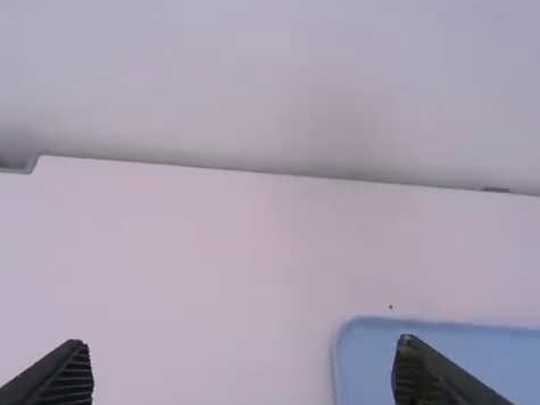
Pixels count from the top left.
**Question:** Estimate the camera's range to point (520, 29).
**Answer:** ~41.2 centimeters

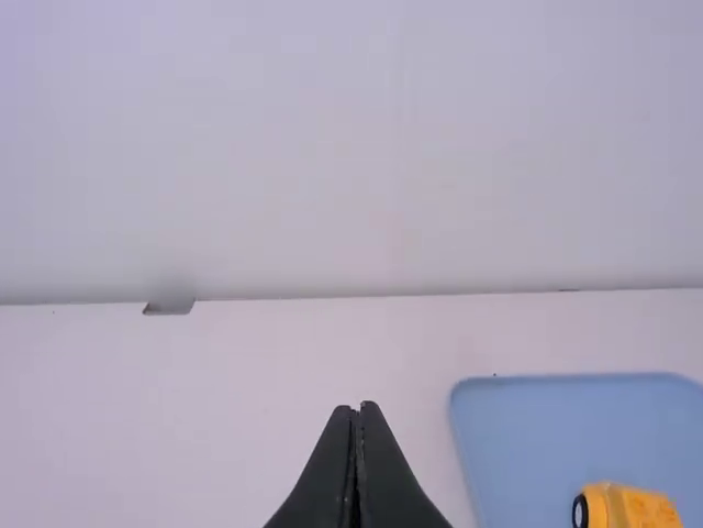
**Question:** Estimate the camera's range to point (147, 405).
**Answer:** ~44.2 centimeters

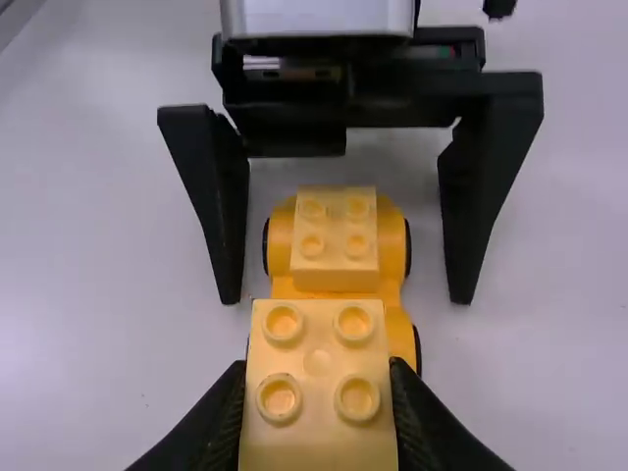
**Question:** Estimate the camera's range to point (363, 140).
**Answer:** ~22.2 centimeters

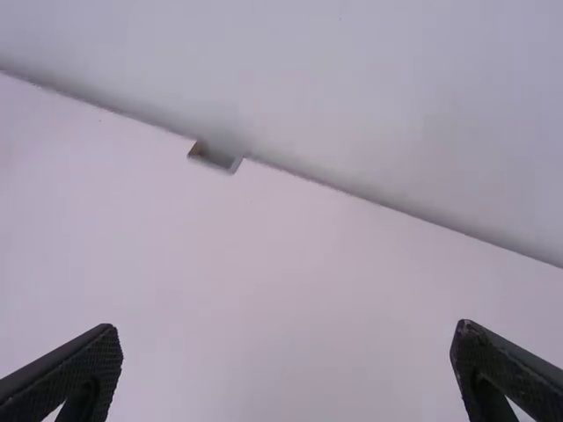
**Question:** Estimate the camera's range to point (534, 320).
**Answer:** ~35.2 centimeters

